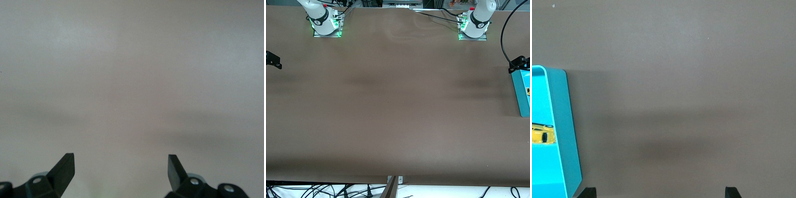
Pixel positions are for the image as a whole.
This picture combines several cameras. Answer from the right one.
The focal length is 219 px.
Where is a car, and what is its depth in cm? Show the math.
Position in the image: (533, 132)
Opposite edges: (533, 143), (535, 123)
Apparent size = √((535 − 533)² + (143 − 123)²) = 20 px
Physical size ≈ 4.8 cm
Distance from the camera = focal length × physical size ÷ apparent size = 219 × 4.8 ÷ 20 = 52.6 cm
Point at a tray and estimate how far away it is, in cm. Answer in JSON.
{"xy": [566, 135], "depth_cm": 50.6}
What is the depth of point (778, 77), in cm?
54.1
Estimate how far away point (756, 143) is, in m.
0.576
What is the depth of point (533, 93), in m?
0.538
